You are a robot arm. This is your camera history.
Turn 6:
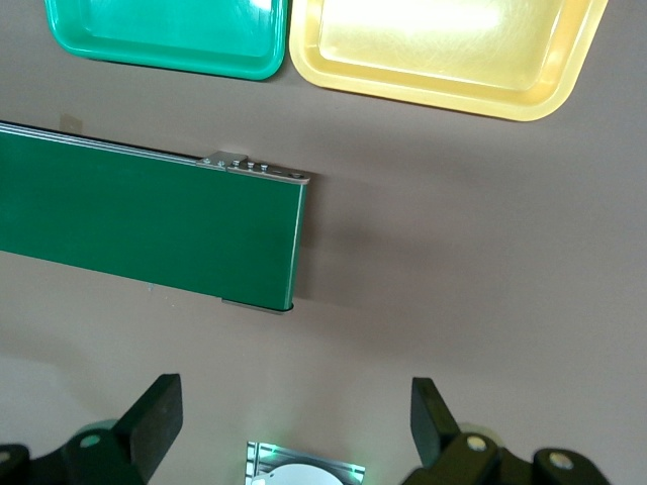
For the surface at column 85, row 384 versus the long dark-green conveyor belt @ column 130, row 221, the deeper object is the surface at column 85, row 384.
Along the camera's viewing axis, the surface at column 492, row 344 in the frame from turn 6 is 20 inches out.
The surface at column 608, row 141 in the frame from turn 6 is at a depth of 15 inches.
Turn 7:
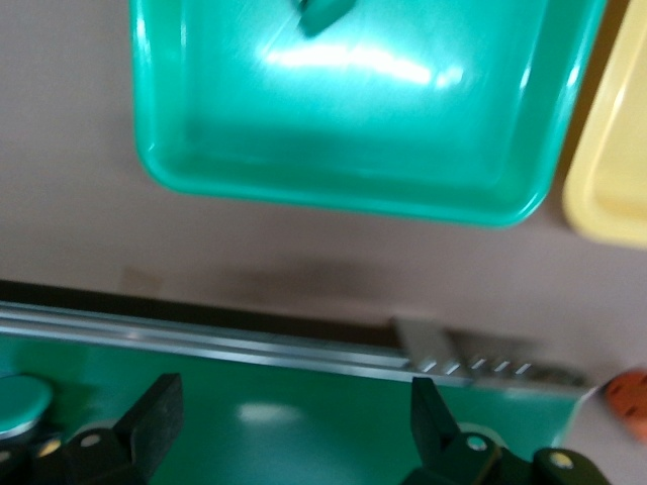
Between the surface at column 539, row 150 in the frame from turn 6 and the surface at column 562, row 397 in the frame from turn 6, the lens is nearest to the surface at column 539, row 150 in the frame from turn 6.
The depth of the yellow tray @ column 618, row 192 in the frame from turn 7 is 10 inches.
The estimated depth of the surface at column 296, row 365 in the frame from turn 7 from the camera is 9 inches.
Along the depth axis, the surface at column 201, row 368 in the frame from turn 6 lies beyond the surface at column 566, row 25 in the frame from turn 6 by 10 inches.
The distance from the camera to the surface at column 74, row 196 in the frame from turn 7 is 11 inches.
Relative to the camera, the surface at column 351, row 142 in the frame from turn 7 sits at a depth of 10 inches.
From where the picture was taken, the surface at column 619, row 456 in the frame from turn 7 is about 14 inches away.
